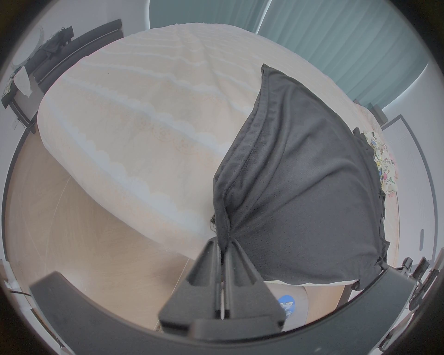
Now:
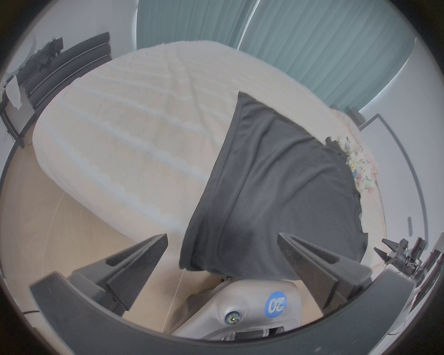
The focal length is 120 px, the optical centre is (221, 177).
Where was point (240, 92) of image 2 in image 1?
[264, 64]
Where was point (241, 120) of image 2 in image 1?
[265, 89]
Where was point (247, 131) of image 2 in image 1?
[272, 101]
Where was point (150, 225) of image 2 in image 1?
[135, 208]
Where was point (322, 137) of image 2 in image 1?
[350, 127]
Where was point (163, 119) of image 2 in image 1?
[170, 81]
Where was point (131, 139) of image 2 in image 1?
[128, 101]
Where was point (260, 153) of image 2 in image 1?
[290, 127]
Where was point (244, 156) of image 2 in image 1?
[270, 126]
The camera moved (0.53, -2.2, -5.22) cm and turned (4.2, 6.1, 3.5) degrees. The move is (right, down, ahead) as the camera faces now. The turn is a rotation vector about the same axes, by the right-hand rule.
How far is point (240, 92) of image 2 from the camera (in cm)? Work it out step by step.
Same point in image 1: (264, 64)
Lens distortion: too large to triangulate
Depth by eye ≈ 31.4 cm
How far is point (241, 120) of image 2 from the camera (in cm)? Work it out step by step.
Same point in image 1: (265, 89)
Lens distortion: too large to triangulate
Depth by eye ≈ 24.8 cm
